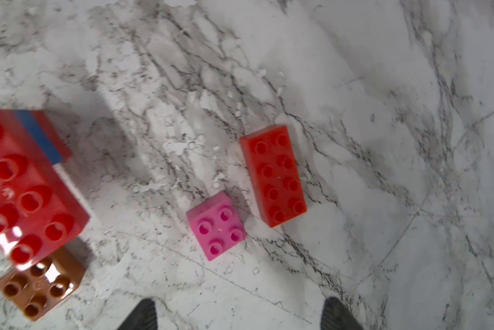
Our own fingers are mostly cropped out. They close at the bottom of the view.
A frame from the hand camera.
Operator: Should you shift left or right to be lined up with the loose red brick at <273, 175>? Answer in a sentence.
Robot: Pretty sure it's right.
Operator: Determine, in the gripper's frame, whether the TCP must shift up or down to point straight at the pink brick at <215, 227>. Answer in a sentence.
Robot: You'd move down.
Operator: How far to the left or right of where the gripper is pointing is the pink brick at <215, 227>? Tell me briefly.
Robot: 19 millimetres to the left, roughly.
